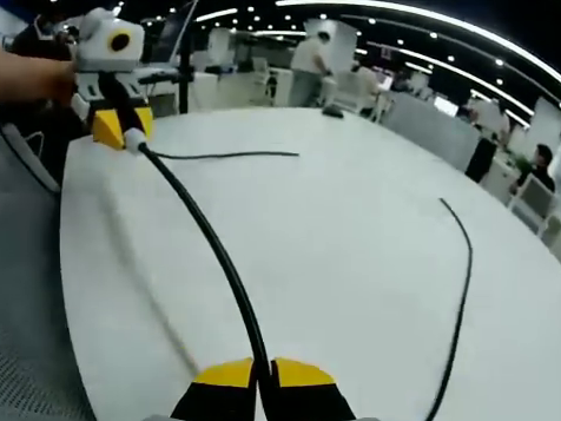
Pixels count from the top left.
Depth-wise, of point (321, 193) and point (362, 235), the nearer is point (362, 235).
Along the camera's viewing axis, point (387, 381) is 167 mm out.
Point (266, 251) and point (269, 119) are 623 mm apart.
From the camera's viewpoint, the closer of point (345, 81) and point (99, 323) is point (99, 323).
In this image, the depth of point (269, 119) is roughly 796 mm.
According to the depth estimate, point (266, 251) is 282 mm from the camera.
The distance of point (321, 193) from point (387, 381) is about 305 mm.
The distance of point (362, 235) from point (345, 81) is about 3443 mm.
